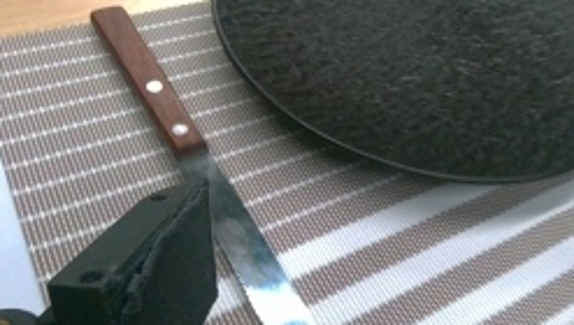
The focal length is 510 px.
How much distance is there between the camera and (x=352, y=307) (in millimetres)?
172

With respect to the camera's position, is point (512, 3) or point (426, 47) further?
point (512, 3)

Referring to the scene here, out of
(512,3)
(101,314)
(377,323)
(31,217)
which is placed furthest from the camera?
(512,3)

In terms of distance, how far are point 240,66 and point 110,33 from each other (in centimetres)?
6.8

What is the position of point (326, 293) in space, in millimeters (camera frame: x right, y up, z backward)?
(14, -46, -175)

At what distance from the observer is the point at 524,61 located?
0.819 feet

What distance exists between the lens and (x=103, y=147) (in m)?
0.211

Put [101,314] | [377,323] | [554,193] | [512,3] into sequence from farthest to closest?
[512,3]
[554,193]
[377,323]
[101,314]

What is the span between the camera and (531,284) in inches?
7.11

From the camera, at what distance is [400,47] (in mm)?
252

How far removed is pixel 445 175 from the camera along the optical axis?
183mm

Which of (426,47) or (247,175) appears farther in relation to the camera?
(426,47)

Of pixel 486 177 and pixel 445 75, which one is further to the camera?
pixel 445 75

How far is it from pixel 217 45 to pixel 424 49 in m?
0.102

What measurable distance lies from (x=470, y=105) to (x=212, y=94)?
0.385 ft

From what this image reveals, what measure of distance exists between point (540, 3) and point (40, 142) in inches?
10.26

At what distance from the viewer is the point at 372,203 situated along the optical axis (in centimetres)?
20.1

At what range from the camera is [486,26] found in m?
0.268

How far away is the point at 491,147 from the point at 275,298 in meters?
0.109

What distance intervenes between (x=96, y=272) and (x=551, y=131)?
203 mm

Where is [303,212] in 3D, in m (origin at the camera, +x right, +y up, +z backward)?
(0.007, -0.020, -0.196)

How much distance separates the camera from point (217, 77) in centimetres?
24.1

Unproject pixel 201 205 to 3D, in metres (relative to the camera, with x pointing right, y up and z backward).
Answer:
(-0.015, -0.008, -0.093)
